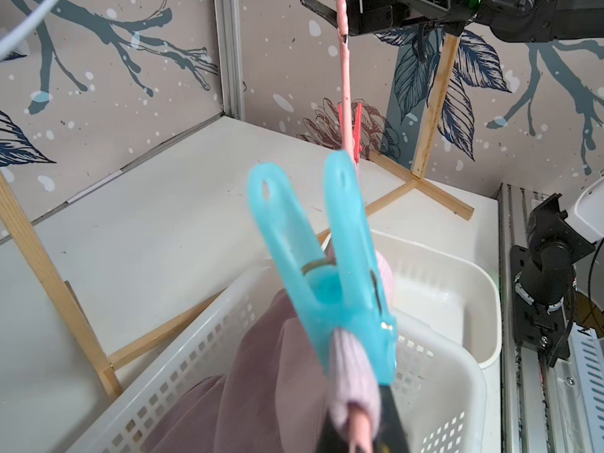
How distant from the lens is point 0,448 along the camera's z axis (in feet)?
1.25

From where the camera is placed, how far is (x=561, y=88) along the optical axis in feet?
1.93

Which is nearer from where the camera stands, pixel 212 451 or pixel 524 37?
pixel 212 451

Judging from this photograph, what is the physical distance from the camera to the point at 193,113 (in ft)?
2.96

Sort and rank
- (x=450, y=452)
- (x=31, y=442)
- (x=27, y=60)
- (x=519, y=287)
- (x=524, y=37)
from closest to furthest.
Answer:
(x=450, y=452) → (x=524, y=37) → (x=31, y=442) → (x=519, y=287) → (x=27, y=60)

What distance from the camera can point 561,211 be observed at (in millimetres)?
395

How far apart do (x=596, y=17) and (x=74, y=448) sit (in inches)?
21.56

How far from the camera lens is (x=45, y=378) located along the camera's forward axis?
0.43 m

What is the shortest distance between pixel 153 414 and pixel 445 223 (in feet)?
1.74

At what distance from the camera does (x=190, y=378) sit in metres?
0.34

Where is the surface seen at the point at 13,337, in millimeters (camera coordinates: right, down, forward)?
(-324, 115, 462)

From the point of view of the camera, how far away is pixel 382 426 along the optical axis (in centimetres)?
7.3

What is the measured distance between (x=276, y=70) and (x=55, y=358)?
2.248ft

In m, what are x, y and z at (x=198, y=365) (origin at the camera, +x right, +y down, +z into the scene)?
(-0.091, 0.117, 0.347)

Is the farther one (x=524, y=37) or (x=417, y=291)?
(x=417, y=291)

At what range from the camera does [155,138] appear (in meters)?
0.82

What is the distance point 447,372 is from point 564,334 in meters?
0.24
